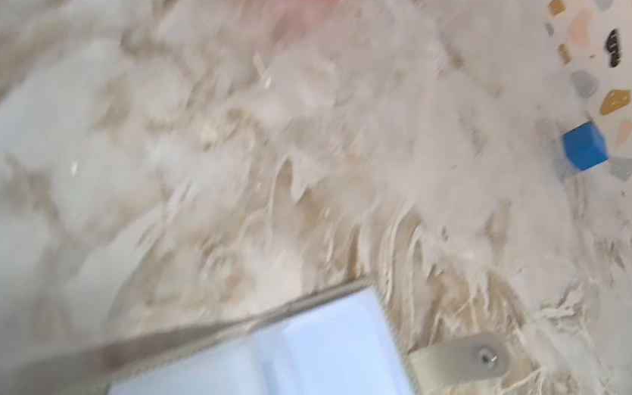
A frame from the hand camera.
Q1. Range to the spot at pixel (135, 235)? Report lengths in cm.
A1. 19.5 centimetres

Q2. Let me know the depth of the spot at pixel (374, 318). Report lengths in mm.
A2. 239 millimetres

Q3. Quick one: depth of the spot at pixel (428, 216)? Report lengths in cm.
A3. 31.2 centimetres

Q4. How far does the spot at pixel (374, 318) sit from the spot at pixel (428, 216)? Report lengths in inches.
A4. 3.7 inches

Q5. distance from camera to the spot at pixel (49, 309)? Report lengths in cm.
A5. 16.9 centimetres

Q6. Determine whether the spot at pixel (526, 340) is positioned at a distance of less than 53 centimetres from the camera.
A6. yes

